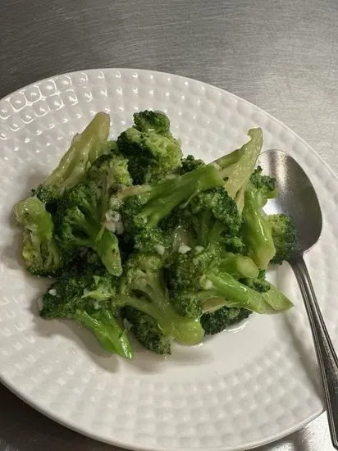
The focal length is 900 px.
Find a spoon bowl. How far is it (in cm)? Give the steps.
Position in the image: (294, 196)
Endpoints: (272, 150), (315, 243)
Size in pixels = sqrt((315 - 272)^2 + (243 - 150)^2) = 102 px
Real size ≈ 6.9 cm
Depth = focal length * real size / size in pixels = 900 * 6.9 / 102 = 60.9 cm
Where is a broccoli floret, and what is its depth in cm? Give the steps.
Position in the image: (219, 284)
Endpoints: (168, 275), (288, 299)
Size in pixels = sqrt((288 - 168)^2 + (299 - 275)^2) = 122 px
Real size ≈ 7.0 cm
Depth = focal length * real size / size in pixels = 900 * 7.0 / 122 = 51.6 cm
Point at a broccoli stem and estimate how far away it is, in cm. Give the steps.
Position in the image: (173, 193)
Endpoints: (117, 198), (218, 174)
Size in pixels = sqrt((218 - 117)^2 + (198 - 174)^2) = 104 px
Real size ≈ 6.0 cm
Depth = focal length * real size / size in pixels = 900 * 6.0 / 104 = 51.9 cm
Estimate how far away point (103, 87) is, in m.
0.595
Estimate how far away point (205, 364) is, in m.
0.522
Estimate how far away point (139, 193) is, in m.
0.519
